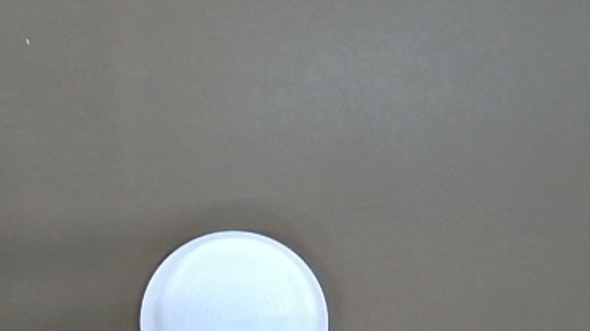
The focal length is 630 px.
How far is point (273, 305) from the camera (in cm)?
62.4
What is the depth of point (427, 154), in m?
0.607
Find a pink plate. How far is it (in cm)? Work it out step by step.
Location: (215, 294)
Endpoints: (139, 322), (328, 322)
Size in the image = 328 - 139 = 189 px
Physical size ≈ 18.6 cm
Distance = focal length × physical size / size in the image = 630 × 18.6 / 189 = 62.0 cm
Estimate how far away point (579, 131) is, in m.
0.602
